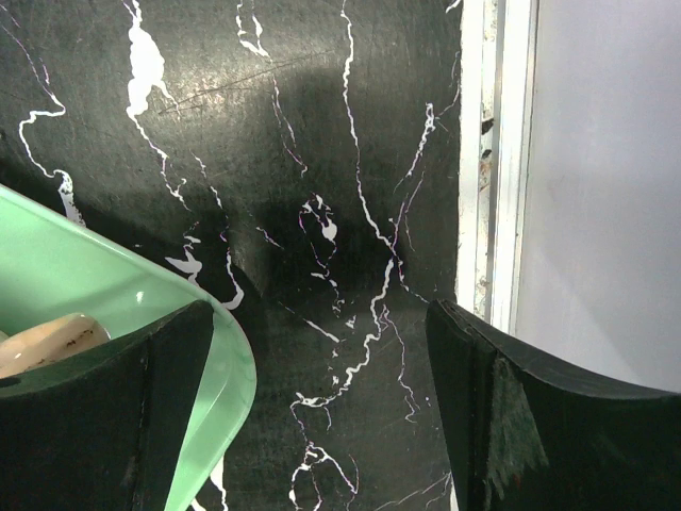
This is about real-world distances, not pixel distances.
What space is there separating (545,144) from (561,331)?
3.47 inches

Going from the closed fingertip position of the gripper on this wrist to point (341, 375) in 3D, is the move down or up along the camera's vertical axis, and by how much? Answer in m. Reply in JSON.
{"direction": "down", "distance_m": 0.035}

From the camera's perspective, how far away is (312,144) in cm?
15.3

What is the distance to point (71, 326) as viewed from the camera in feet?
0.398

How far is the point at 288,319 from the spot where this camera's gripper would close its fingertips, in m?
0.031

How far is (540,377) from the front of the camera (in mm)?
76

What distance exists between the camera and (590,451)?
5.8 centimetres

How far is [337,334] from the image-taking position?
18.1 cm

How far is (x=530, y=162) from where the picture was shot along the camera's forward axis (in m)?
0.193

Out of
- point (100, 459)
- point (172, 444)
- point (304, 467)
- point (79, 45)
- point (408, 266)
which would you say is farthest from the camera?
point (304, 467)

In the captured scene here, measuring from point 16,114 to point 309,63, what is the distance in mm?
100

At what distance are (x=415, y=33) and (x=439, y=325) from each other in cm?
10.0

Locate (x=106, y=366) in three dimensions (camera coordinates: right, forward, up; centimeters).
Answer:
(-4.6, 8.2, -2.1)

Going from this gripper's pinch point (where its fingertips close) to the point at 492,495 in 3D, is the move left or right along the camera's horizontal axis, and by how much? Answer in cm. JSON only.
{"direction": "right", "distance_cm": 4.1}

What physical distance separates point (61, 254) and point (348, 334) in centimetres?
11.4

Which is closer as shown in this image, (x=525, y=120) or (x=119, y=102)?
(x=119, y=102)

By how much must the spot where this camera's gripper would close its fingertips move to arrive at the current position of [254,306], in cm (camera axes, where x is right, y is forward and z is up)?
(-2.7, 2.2, -0.2)

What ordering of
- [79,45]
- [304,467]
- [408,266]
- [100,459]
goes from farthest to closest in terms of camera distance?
[304,467], [408,266], [79,45], [100,459]

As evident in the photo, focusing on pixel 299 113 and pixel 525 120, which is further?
pixel 525 120

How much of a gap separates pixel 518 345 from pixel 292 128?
0.104 metres

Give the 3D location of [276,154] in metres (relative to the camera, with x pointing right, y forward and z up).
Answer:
(-0.024, 0.153, 0.038)

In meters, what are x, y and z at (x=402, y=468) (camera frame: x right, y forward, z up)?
(0.031, 0.211, -0.106)

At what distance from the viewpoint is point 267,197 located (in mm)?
158

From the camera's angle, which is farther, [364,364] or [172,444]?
[364,364]

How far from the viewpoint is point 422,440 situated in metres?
0.206

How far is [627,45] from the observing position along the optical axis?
0.447ft

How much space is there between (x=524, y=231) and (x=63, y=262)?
7.83 inches
